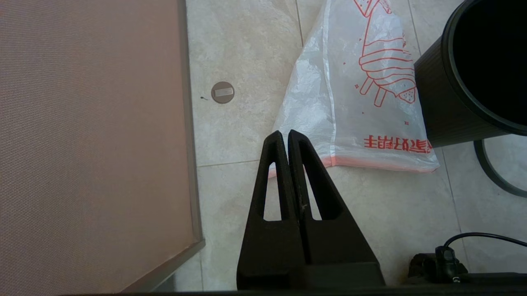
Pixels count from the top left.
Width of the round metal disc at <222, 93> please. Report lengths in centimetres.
5.8 cm wide.

